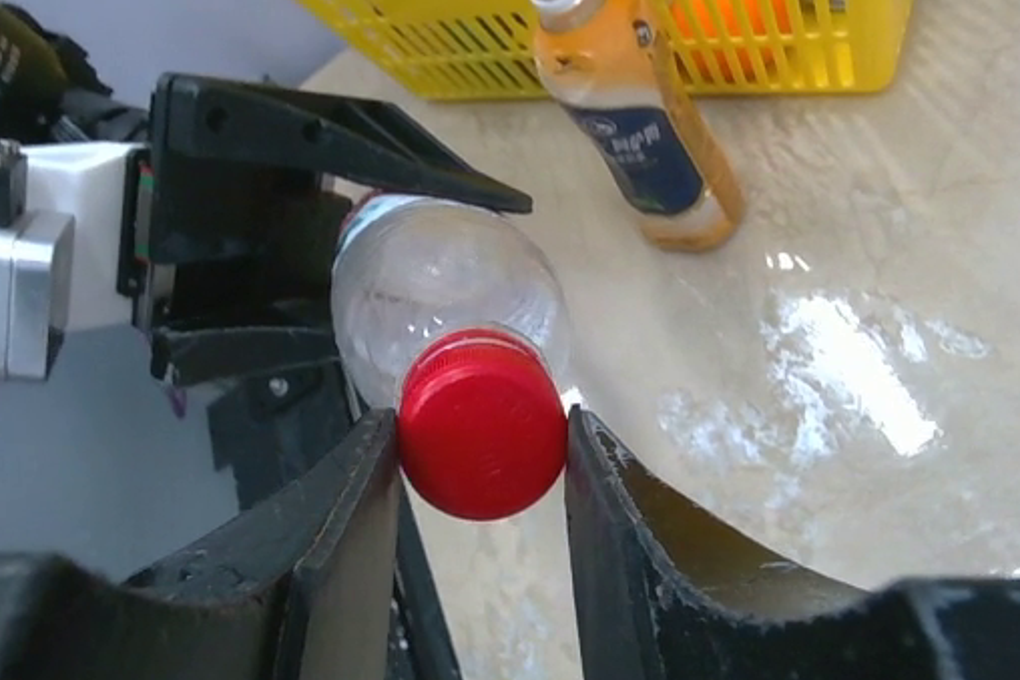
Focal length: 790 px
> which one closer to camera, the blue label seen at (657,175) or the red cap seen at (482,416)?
The red cap
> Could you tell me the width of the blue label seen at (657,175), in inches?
About 1.6 inches
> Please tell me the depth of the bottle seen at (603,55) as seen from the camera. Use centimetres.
About 35.7 centimetres
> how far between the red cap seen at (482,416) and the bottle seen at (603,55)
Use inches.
About 10.4 inches
